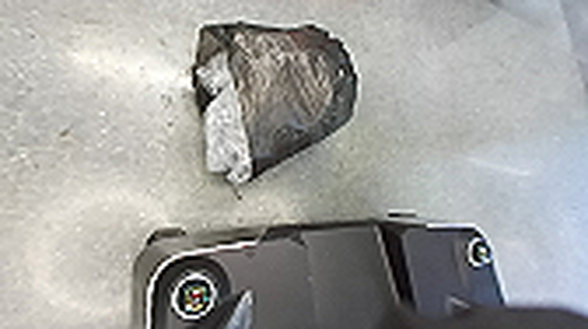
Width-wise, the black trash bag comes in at 345 mm.
